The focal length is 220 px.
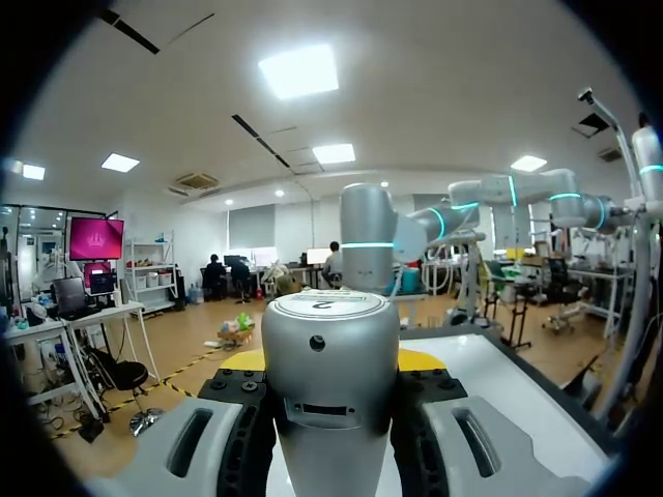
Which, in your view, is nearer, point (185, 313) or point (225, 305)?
point (185, 313)

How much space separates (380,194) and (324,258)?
4.615 meters

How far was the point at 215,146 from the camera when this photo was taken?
2.384 metres

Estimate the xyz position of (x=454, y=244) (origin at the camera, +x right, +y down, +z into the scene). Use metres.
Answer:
(1.132, -0.114, 1.904)

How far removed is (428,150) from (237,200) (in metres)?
4.231

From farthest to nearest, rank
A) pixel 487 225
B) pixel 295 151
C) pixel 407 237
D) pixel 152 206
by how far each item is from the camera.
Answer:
pixel 487 225 → pixel 152 206 → pixel 295 151 → pixel 407 237

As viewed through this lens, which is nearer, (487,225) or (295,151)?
(295,151)

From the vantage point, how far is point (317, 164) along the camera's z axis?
358.8 cm

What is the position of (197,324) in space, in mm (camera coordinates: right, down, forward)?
(-2293, 1118, 2958)

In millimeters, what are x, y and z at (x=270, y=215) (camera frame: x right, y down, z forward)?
(-1652, -1022, 5265)

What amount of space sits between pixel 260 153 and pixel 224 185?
165.4cm

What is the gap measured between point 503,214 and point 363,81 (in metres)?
4.302

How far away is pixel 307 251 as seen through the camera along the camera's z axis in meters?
5.042

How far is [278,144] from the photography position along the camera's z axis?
106.27 inches

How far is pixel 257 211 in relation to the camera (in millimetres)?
5285

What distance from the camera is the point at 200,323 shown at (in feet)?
9.903

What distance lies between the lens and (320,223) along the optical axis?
17.014 feet

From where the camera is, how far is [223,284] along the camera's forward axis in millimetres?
5067

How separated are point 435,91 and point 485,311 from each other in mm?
2521

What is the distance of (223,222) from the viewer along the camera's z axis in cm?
547.1

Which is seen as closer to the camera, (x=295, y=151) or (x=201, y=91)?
(x=201, y=91)

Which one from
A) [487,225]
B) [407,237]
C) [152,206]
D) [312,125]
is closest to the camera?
[407,237]

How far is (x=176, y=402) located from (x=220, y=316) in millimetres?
2593
